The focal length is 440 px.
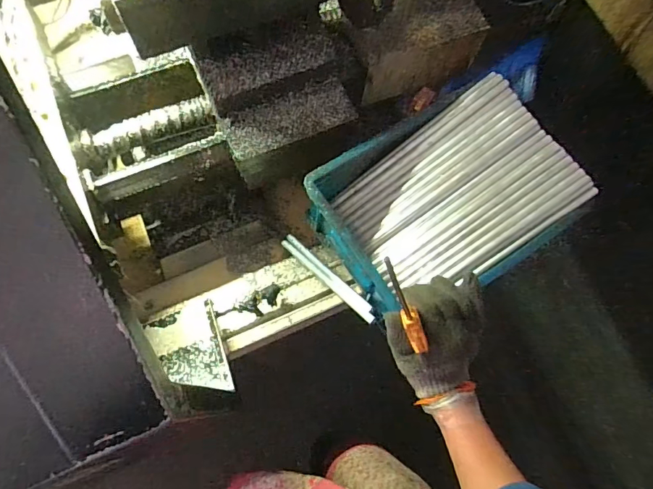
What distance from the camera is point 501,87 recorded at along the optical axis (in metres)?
0.647

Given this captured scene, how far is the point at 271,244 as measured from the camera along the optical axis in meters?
0.810

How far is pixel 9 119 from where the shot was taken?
0.661 feet

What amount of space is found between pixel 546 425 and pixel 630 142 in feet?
3.065

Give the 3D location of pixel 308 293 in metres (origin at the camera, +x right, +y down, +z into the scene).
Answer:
(-0.032, 0.086, 0.767)

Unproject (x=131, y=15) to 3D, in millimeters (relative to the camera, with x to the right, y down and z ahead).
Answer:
(-223, -261, 500)

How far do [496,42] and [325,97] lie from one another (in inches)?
38.79

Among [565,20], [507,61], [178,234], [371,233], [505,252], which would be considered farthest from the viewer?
[507,61]

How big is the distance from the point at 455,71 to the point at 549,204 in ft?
1.231

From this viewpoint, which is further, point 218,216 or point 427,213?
point 218,216

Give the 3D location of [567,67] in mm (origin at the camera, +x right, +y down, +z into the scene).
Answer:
(670, -493, 1220)

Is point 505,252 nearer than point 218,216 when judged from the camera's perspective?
Yes

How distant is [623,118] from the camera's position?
1143 millimetres

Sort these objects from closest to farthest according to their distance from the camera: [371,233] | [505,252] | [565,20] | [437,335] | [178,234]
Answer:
1. [437,335]
2. [505,252]
3. [371,233]
4. [178,234]
5. [565,20]

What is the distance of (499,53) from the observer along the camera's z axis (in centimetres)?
137.2

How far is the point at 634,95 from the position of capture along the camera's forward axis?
1.073m

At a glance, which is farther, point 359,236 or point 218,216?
point 218,216

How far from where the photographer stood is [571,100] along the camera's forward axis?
127.9 centimetres

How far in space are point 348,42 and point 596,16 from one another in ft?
2.372

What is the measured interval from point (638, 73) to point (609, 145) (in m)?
0.247

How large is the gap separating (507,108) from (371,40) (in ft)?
0.819

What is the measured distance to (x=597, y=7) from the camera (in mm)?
1049

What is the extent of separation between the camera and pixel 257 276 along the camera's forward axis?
78.5 cm
